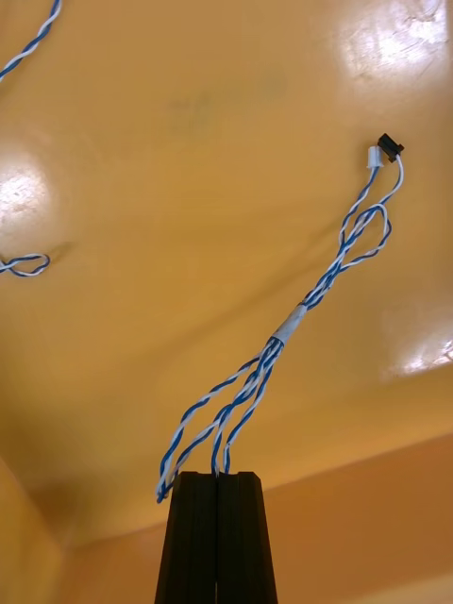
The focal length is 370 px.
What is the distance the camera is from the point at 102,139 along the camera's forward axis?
15.1cm

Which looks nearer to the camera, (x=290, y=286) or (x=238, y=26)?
(x=238, y=26)

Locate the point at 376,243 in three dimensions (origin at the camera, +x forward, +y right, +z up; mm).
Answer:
(172, 73, 27)

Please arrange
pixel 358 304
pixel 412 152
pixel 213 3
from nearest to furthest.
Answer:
pixel 213 3 < pixel 412 152 < pixel 358 304

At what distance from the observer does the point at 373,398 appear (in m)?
0.20

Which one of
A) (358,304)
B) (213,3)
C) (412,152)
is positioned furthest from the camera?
(358,304)

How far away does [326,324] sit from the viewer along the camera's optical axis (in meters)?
0.18

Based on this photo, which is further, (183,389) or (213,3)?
(183,389)

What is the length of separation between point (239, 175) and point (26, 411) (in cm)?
15.9

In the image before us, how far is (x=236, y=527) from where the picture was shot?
86 millimetres

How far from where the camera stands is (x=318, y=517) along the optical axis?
196 millimetres

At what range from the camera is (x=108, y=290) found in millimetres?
173

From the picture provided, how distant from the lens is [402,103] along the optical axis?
0.15 metres

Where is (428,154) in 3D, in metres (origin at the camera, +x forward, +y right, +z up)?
(0.159, 0.091, 0.064)

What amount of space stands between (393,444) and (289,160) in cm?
16.6

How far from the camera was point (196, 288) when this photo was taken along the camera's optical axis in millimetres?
174

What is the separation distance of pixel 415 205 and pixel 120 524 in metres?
0.24

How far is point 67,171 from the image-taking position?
0.507ft

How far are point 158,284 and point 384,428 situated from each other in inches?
5.85

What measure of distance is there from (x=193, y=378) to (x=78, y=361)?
0.190 feet

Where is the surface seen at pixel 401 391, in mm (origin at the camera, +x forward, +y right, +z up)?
(200, 99, -48)

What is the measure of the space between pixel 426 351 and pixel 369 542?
9.8cm

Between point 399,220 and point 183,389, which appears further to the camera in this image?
point 183,389
